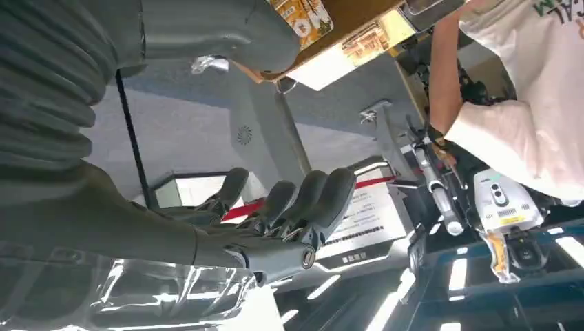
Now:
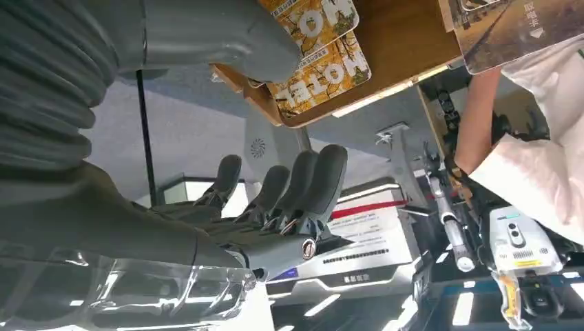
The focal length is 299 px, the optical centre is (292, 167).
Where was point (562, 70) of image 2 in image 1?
[520, 27]
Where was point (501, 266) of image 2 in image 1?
[488, 226]
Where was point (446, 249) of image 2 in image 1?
[438, 221]
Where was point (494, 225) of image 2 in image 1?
[479, 187]
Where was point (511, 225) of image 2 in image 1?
[494, 186]
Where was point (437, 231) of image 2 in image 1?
[428, 203]
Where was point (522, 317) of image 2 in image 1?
[510, 271]
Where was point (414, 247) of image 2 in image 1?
[407, 222]
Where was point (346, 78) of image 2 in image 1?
[313, 31]
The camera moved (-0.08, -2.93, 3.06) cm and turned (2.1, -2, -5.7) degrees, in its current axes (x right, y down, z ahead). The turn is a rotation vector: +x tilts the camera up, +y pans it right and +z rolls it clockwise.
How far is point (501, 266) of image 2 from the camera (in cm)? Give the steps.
In image 1: (488, 226)
Lens distortion: small
With the camera's turn undone = (488, 226) rotated by (-2.1, 2, 5.7) degrees = (498, 259)
Disparity in y = 259 - 266 = -7 px, too small to triangulate
Estimated depth ~ 160.8 cm
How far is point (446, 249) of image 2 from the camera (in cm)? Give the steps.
In image 1: (438, 221)
Lens distortion: small
With the camera's turn undone = (438, 221) rotated by (-2.1, 2, 5.7) degrees = (446, 249)
Disparity in x = 446 - 446 = 0 px, too small to triangulate
Estimated depth ~ 589.2 cm
